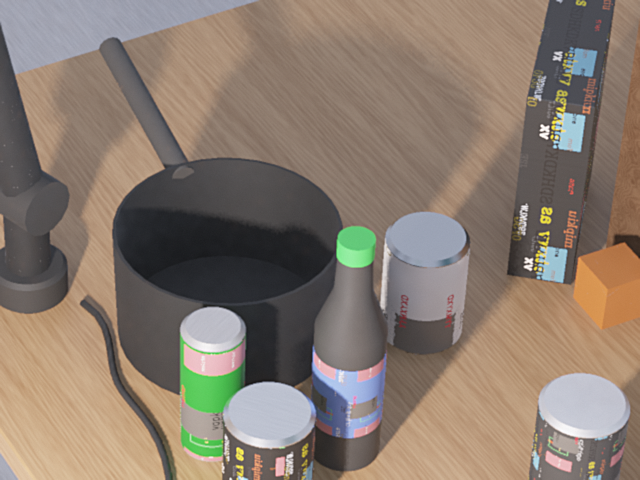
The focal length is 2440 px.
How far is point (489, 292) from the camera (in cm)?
223.1
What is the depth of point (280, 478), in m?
1.943
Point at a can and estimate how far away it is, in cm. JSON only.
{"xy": [209, 377], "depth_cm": 198.4}
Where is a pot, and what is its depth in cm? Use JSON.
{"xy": [217, 251], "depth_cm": 224.7}
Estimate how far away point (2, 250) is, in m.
2.198
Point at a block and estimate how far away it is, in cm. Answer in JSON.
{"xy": [609, 285], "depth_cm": 217.0}
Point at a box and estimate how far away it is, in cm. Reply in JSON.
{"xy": [559, 139], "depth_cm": 214.0}
